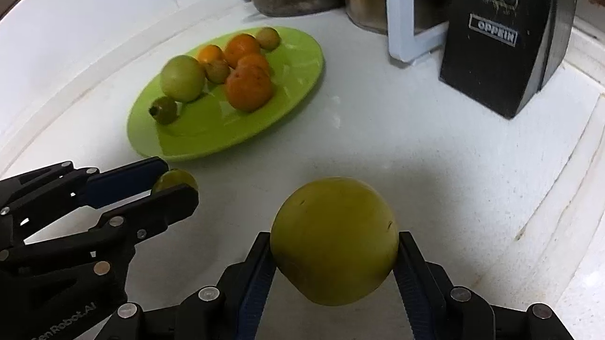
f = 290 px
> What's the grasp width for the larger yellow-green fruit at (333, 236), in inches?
Around 1.8 inches, I'd say.
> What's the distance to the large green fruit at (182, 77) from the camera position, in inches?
Its depth is about 9.9 inches.
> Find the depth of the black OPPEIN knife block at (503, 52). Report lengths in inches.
7.2 inches, roughly.
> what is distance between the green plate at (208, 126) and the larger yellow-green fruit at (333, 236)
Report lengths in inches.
Just about 7.9 inches.
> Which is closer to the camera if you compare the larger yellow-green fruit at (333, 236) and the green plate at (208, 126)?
I'd say the larger yellow-green fruit.
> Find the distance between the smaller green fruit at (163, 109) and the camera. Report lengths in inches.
The camera is 9.7 inches from the smaller green fruit at (163, 109).
